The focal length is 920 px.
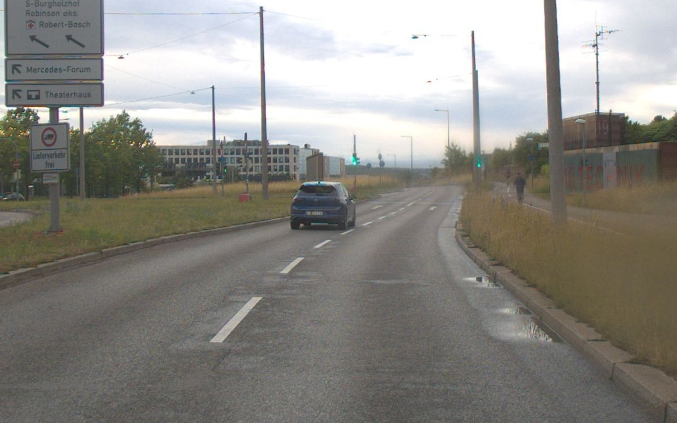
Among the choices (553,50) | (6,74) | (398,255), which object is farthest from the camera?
(553,50)

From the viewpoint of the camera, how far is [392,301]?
35.5 ft

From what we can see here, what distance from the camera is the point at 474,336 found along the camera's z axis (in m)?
8.55

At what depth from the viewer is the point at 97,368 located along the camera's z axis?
7.06 m

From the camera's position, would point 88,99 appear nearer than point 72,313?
No

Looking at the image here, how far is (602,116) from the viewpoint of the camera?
6021 cm

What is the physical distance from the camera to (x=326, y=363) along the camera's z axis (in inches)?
286

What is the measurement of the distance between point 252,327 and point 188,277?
4.24m

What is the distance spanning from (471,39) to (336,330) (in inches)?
2419

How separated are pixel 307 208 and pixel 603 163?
119 ft

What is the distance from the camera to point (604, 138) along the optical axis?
60460 mm

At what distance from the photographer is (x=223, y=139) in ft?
255

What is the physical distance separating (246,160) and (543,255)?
58.8 m

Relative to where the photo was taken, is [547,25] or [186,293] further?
[547,25]

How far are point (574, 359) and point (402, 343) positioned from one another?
153cm

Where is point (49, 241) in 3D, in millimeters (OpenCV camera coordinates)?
(-5387, 516, 17270)

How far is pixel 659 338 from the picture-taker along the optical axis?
7.04m

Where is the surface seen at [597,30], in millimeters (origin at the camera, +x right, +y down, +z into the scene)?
(19017, -12583, 66187)

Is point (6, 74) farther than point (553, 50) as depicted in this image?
No

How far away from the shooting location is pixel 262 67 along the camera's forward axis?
5833cm

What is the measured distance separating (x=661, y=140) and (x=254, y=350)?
1852 inches

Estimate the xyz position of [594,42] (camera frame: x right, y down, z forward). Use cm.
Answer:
(1876, -1174, 6609)

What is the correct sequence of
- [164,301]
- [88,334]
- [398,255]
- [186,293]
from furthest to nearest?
[398,255] > [186,293] > [164,301] > [88,334]
